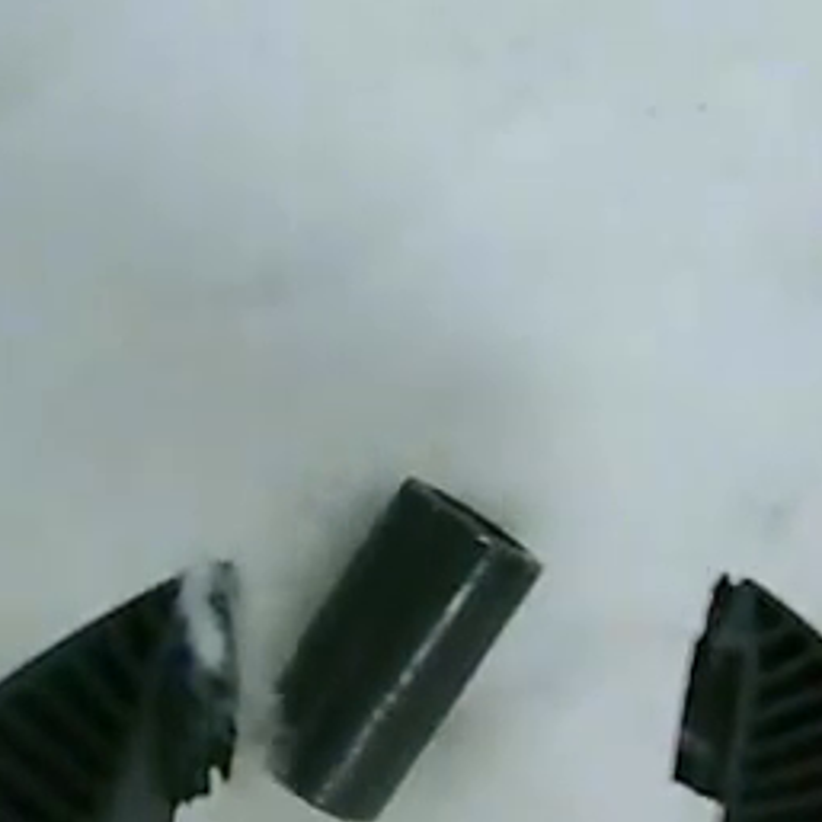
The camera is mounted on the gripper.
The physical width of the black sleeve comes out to 1.9 centimeters.
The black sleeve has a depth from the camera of 15.9 centimeters.
